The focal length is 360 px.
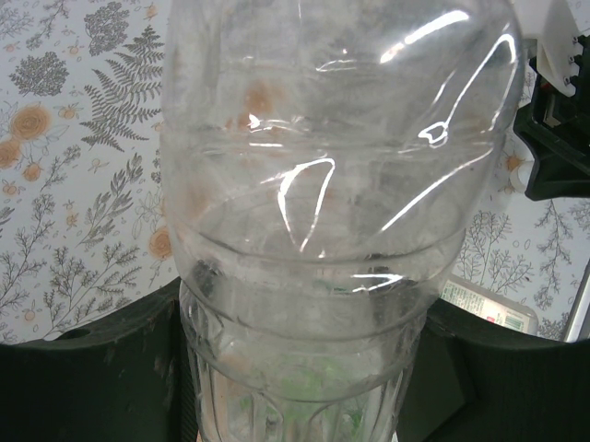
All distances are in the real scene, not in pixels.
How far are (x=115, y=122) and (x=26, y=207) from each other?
0.125 metres

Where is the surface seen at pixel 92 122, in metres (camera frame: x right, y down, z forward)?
(-0.214, -0.108, 0.386)

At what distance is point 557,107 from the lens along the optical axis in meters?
0.238

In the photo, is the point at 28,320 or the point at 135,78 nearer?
the point at 28,320

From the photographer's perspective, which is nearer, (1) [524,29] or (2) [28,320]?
(1) [524,29]

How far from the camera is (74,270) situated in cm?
34.7

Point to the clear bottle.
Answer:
(332, 166)

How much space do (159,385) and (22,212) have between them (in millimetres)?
372

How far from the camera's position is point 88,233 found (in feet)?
1.168

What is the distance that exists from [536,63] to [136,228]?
0.355 m

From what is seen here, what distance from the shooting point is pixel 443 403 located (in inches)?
2.88

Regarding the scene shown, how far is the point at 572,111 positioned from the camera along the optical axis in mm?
235

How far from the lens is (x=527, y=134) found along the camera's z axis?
9.98 inches

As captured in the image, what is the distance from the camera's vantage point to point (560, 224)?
0.359 meters

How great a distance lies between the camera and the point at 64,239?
1.162 feet

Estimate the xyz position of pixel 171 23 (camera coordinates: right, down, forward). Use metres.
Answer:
(-0.139, -0.231, 0.417)

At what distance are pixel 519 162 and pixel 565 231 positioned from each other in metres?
0.082

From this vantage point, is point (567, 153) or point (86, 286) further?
point (86, 286)
